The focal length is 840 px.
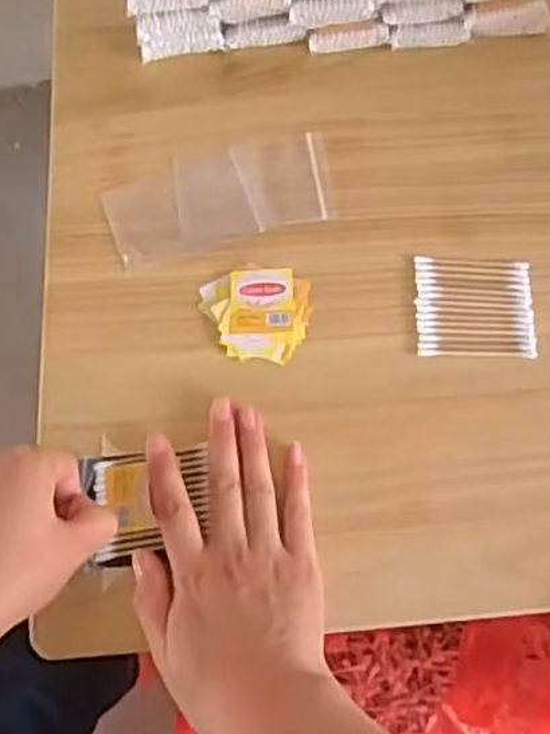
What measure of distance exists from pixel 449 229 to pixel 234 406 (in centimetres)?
18.2

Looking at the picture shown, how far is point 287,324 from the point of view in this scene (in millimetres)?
522

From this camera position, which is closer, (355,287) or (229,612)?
(229,612)

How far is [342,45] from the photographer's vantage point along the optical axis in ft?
1.919

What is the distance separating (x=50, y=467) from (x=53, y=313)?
0.130 meters

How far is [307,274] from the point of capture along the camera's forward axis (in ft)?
1.757

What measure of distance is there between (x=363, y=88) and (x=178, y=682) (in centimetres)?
39.8

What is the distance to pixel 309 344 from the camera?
1.708 ft

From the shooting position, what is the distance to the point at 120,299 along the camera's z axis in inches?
21.13

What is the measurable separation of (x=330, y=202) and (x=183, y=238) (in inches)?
3.95

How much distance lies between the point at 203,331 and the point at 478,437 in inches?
7.07

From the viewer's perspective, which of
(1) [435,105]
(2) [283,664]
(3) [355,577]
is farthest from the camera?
(1) [435,105]

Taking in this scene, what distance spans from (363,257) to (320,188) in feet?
0.191

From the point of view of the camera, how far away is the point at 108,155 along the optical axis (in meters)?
0.567

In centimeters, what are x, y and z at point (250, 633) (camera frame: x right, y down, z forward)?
(-1.2, 13.3, 43.1)

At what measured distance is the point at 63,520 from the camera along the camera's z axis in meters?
0.452

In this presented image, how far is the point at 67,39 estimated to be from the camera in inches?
23.66

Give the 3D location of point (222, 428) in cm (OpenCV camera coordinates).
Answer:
(-3.1, 3.5, 49.7)

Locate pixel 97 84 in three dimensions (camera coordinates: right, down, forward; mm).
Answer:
(-126, -201, 587)

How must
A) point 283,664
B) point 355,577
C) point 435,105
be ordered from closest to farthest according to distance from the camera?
point 283,664 → point 355,577 → point 435,105

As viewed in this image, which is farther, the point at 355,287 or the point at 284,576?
the point at 355,287

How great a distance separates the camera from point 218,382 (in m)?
0.514

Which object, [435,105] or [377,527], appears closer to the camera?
[377,527]
